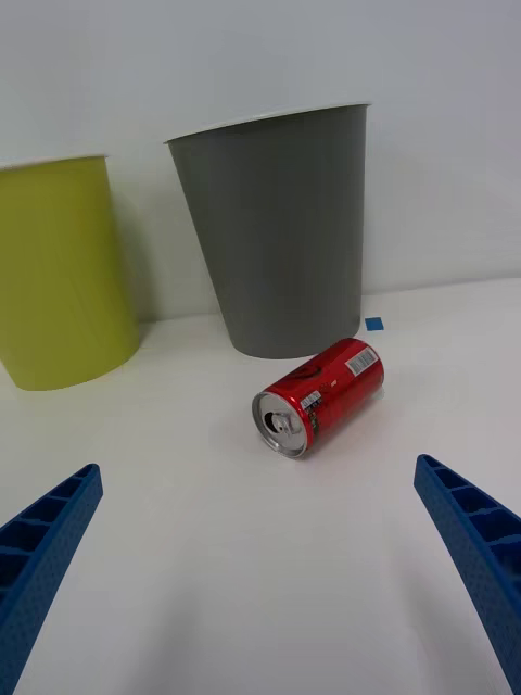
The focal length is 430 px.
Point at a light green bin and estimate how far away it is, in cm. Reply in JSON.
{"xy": [60, 273], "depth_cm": 41.9}
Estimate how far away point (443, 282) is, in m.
0.58
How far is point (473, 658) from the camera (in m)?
0.18
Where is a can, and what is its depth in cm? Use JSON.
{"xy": [319, 396], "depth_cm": 29.7}
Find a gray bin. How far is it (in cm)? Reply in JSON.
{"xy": [277, 240], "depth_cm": 38.5}
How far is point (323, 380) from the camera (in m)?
0.31
